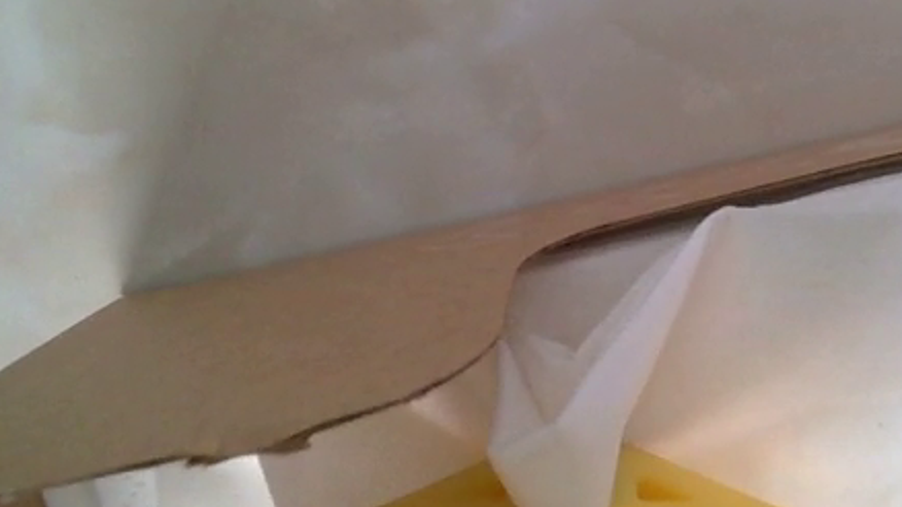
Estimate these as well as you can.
Camera distance of the brown cardboard sheet @ <221, 341> (m)? Leave out the unit.

0.083

Is the white paper napkin @ <900, 361> leftward or rightward of the gripper?

right

If you want to line up with the brown cardboard sheet @ <221, 341>, is it a left or a right move?

left

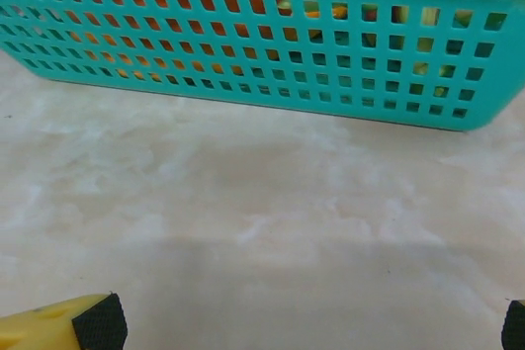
Camera distance of the teal basket @ <298, 44> (m)? Leave out the unit.

0.162

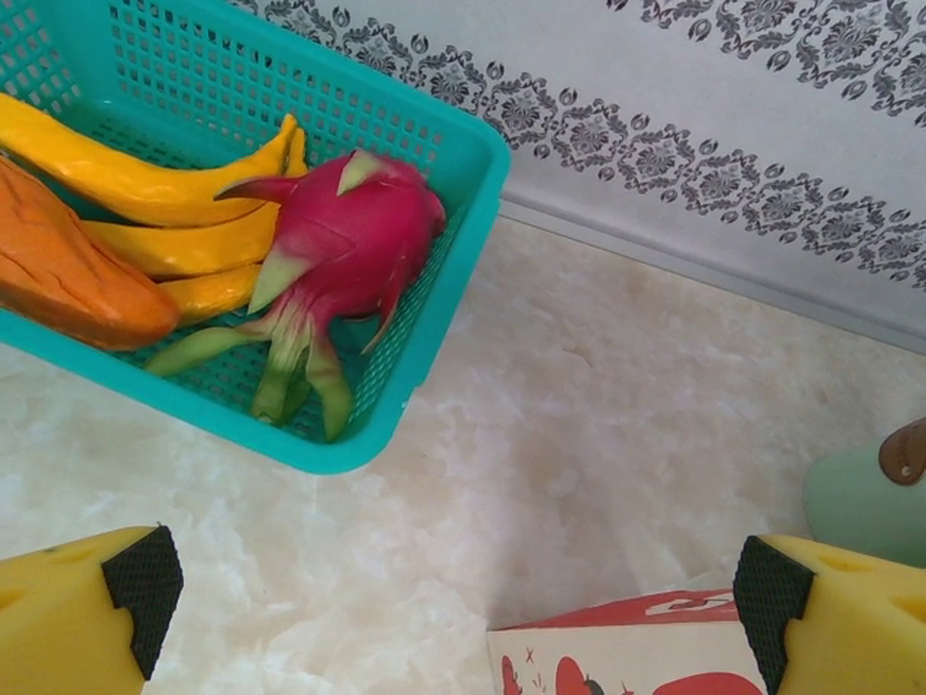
Camera distance of the dragon fruit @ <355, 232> (m)? Leave out the unit.

0.328

